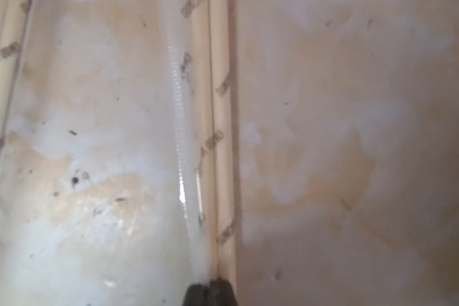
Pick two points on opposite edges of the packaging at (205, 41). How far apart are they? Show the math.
Physical size ≈ 1.7 cm
Opposite edges: (166, 43), (230, 40)
Size in pixels = √((230 - 166)² + (43 - 40)²) = 64 px
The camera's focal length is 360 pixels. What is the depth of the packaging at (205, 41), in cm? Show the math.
Distance = focal length · physical size / size in pixels = 360 · 1.7 / 64 = 9.6 cm
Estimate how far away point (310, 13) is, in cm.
9.7
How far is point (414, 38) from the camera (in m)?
0.095
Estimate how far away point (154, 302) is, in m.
0.102
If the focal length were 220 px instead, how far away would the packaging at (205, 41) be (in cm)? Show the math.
Distance = focal length · physical size / size in pixels = 220 · 1.7 / 64 = 5.8 cm
